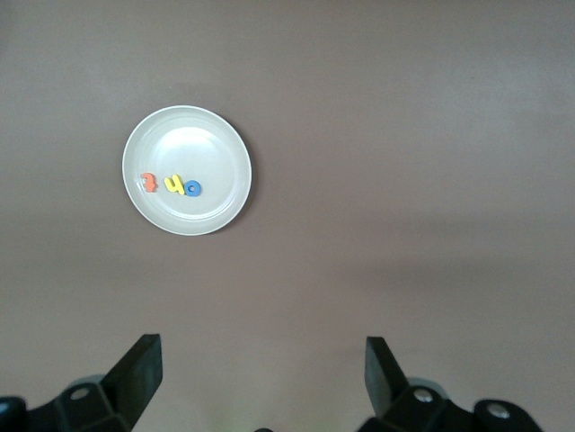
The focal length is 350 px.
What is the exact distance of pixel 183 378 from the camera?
0.642 meters

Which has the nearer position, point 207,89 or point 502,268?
point 207,89

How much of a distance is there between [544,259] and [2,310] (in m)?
0.950

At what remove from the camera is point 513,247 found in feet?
1.903

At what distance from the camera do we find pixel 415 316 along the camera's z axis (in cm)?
60.9

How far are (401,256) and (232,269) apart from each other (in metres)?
0.287

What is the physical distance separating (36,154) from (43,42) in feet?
0.553

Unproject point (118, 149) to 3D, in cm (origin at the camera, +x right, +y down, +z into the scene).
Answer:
(-27.3, -10.7, 55.0)

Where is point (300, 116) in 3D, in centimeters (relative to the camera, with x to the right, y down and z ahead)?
(1.7, -15.6, 53.7)

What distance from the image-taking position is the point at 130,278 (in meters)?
0.599

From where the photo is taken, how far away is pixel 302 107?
0.534 m

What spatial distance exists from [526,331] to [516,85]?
42.0cm

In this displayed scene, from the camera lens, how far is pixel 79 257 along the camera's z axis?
591mm

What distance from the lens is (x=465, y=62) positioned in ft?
1.699

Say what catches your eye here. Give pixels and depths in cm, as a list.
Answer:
- beige plate (198, 135): 54.0 cm

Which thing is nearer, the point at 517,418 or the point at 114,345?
the point at 517,418

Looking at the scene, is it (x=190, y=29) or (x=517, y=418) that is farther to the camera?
(x=190, y=29)

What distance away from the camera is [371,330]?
0.615 metres
